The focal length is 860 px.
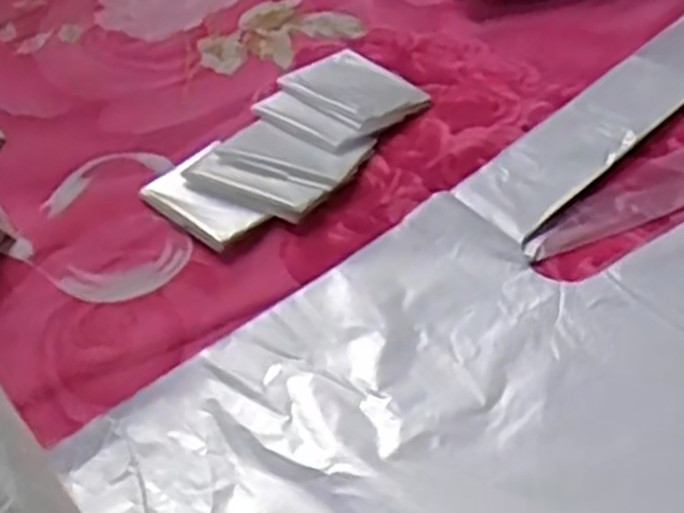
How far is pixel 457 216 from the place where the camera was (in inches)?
18.73

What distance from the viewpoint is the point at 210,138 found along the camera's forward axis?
54.8 cm

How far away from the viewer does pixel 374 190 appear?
0.505m

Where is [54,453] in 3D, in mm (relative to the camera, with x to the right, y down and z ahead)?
(-130, 89, 382)

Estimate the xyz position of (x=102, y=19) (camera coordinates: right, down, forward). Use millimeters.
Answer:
(-190, -189, 672)

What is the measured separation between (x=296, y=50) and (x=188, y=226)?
19.7 cm

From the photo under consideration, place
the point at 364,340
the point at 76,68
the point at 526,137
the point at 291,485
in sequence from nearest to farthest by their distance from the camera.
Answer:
the point at 291,485, the point at 364,340, the point at 526,137, the point at 76,68

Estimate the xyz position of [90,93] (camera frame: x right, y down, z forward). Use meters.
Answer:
(-0.179, -0.117, 0.605)

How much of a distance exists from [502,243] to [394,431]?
0.429ft

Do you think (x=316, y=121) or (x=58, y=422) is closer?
(x=58, y=422)

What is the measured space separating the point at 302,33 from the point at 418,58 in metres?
0.091

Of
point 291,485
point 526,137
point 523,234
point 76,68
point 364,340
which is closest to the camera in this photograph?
point 291,485

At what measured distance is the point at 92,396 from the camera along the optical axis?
1.371ft

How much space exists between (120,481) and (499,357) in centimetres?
18.6

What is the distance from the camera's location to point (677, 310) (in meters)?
0.430

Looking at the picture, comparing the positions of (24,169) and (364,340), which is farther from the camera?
(24,169)

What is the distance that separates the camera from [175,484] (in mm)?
376

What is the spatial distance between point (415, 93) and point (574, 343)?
21.4 centimetres

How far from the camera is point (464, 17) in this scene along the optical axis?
0.626m

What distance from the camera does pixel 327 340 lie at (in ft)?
1.395

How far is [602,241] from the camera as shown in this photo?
467 millimetres

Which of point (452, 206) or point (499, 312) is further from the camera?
point (452, 206)

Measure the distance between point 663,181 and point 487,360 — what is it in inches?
6.49
